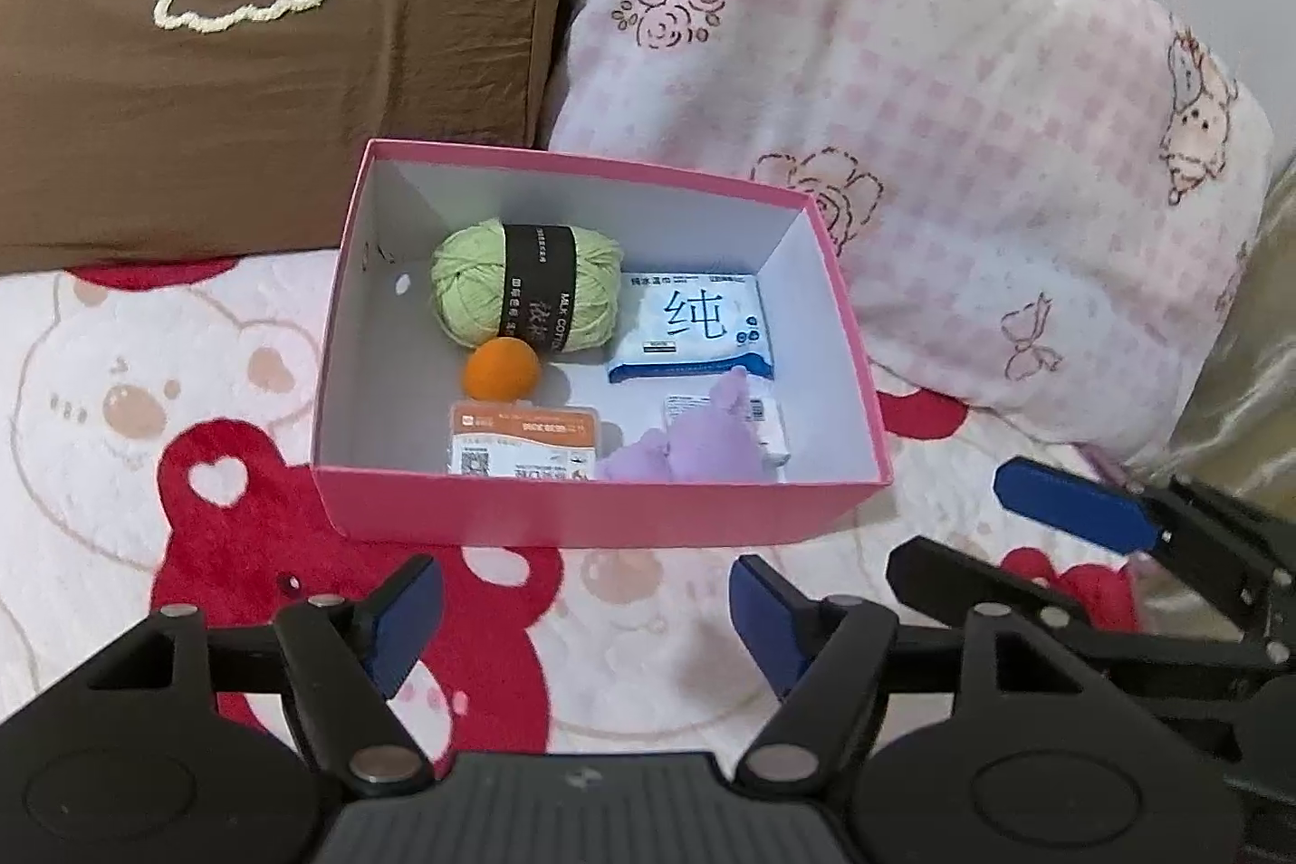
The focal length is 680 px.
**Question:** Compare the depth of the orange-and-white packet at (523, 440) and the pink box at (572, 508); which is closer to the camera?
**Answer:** the pink box

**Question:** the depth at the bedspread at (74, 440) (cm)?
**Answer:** ~33.3 centimeters

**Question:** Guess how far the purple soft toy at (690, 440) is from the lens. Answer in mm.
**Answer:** ~366 millimeters

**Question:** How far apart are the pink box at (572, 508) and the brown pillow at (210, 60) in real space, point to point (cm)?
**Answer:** ~34.1 centimeters

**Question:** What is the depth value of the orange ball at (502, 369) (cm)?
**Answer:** ~37.5 centimeters

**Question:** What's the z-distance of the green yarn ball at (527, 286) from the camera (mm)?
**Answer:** ~377 millimeters

